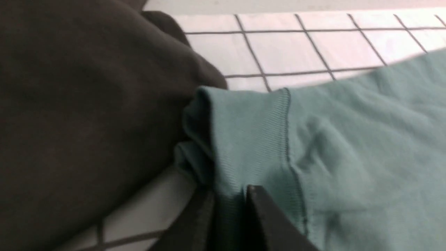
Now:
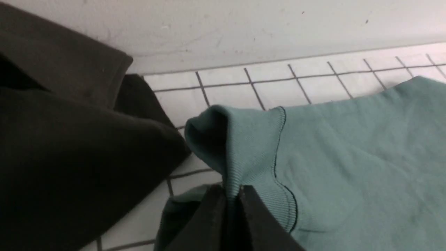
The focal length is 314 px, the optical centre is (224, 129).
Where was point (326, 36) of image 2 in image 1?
out of view
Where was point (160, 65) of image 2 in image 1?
[190, 5]
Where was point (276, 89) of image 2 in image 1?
[336, 40]
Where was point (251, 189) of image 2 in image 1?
on the gripper
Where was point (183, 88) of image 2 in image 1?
[220, 32]
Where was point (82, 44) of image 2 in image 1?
out of view
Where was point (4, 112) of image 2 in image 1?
out of view
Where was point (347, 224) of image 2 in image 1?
out of view
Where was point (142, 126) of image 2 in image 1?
[175, 49]
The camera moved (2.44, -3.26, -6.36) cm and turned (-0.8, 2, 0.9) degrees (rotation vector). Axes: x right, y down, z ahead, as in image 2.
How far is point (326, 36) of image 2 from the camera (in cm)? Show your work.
Match in image 1: out of view, so can't triangulate
Depth by eye ≈ 33.1 cm
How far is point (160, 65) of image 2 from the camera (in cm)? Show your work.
Match in image 1: (190, 5)
Lens distortion: small
With the camera's turn undone = (190, 5) rotated by (0.8, -2, -0.9) degrees = (177, 0)
Shift in y = 0 - 65 = -65 px
Pixels from centre = 0 - 129 = -129 px
Depth = (focal length · move down - pixels from centre · move ahead) / shift = (314 · (-3.26) - (-129) · (-6.36)) / (-65) = (-1023.64 - 820.44) / (-65) = -1844.08 / (-65) = 28.4 cm
